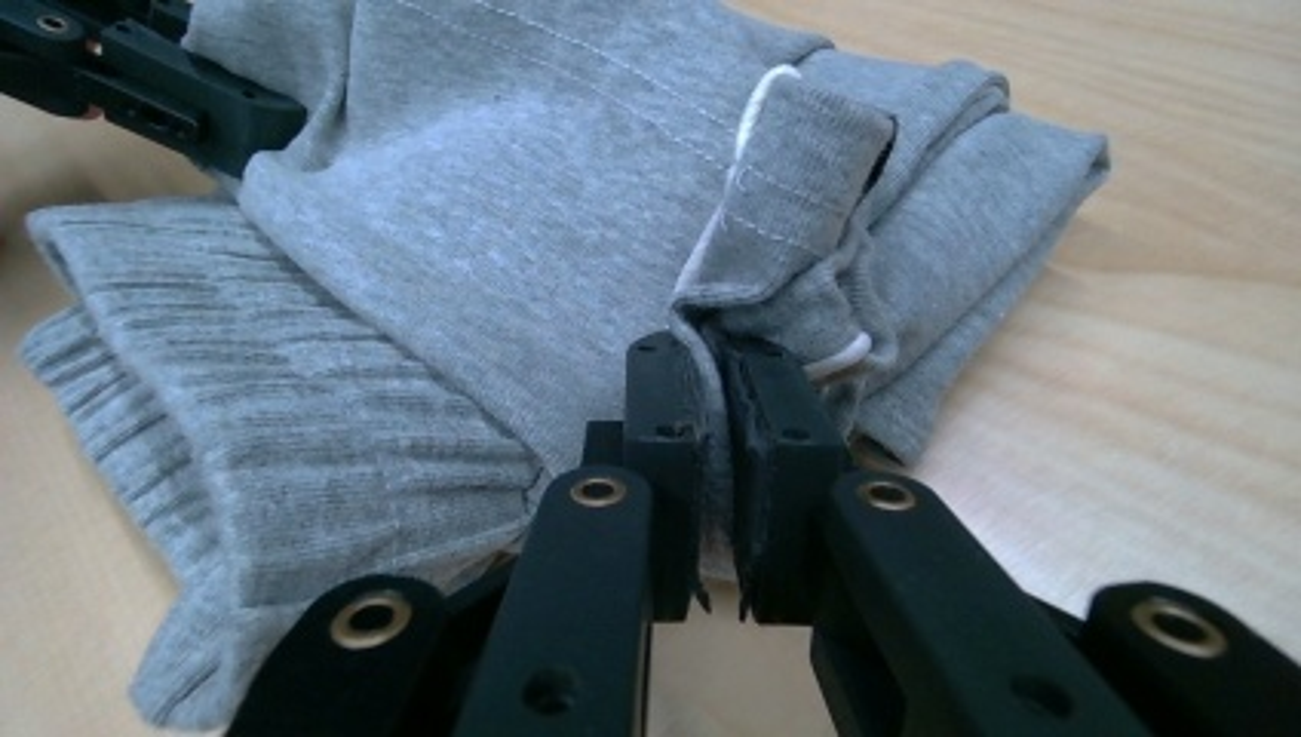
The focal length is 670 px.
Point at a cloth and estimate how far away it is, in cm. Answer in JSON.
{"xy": [879, 219], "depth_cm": 10.8}
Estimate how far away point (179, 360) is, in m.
0.119
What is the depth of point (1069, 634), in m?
0.059
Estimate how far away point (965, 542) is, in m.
0.063
